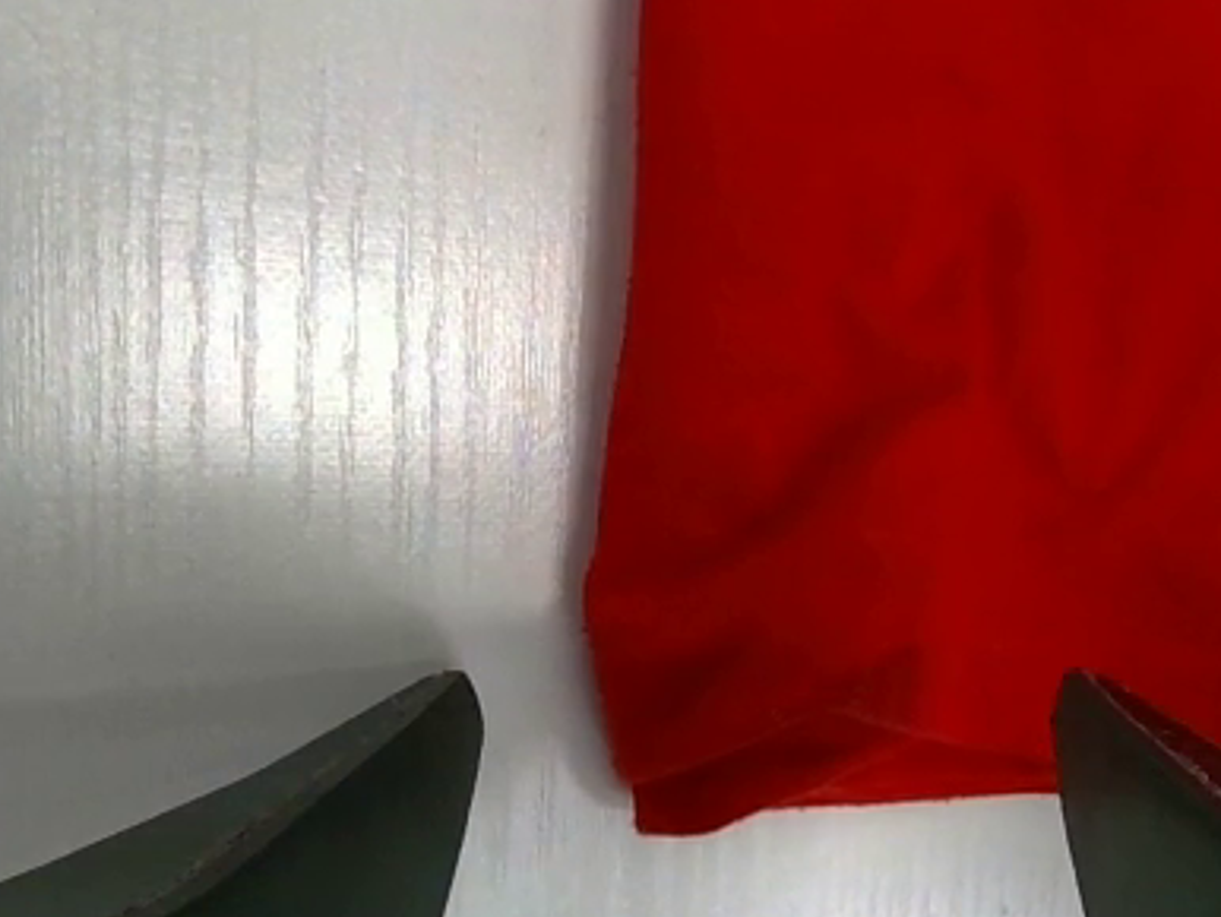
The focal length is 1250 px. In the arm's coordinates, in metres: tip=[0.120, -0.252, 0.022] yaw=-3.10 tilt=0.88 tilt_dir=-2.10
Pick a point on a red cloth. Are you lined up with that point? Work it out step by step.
Red cloth: at (1007, 58)
Spot straight below the gripper: (710, 683)
Offset right in the picture ≈ 0.049 m
Offset up in the picture ≈ 0.081 m
Picture right, in the arm's axes = (cos(yaw), sin(yaw)) = (cos(-3.10), sin(-3.10)) = (-0.999, -0.042)
Picture up, in the arm's axes = (-sin(yaw), cos(yaw)) = (0.042, -0.999)
Move = offset right × picture right + offset up × picture up = 0.049 × (-0.999, -0.042) + 0.081 × (0.042, -0.999) = (-0.046, -0.083) m
New position = tip + move = (0.120, -0.252) + (-0.046, -0.083) = (0.074, -0.335) m
Distance to move = √((-0.046)² + (-0.083)²) = 0.095 m
Lined up (within 0.02 m)? 0.095 ≥ 0.02, so no
